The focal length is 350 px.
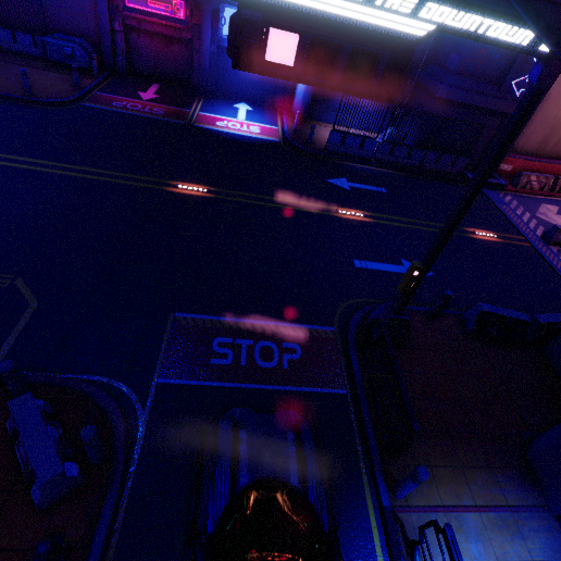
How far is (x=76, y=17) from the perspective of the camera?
17.9 metres

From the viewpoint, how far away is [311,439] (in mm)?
6101

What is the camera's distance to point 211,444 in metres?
5.89

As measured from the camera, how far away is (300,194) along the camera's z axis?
1413cm

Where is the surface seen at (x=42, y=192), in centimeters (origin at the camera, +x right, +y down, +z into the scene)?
(-747, -279, 1097)

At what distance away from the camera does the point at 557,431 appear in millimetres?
7134

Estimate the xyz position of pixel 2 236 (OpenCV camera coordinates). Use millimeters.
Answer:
(-7385, -1210, 9397)

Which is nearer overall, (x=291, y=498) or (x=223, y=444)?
(x=291, y=498)

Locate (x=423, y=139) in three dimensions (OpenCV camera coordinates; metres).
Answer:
(7.34, -7.25, 17.15)

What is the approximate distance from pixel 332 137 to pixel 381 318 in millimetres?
12103

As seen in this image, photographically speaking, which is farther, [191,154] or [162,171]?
[191,154]

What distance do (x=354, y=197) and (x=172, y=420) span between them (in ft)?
37.5

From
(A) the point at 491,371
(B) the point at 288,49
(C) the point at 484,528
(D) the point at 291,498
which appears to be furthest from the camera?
(A) the point at 491,371

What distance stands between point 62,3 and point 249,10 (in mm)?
20443

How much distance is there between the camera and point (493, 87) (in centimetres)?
1638

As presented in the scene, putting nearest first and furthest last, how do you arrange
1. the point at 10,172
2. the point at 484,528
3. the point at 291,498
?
the point at 291,498, the point at 484,528, the point at 10,172

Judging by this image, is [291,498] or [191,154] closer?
[291,498]

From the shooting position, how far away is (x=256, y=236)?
11554 millimetres

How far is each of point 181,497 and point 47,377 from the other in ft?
11.1

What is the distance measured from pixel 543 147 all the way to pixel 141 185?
73.2 feet

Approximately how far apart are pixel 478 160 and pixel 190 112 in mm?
16312

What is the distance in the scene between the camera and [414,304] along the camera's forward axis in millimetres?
10714

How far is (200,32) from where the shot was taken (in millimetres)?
18446
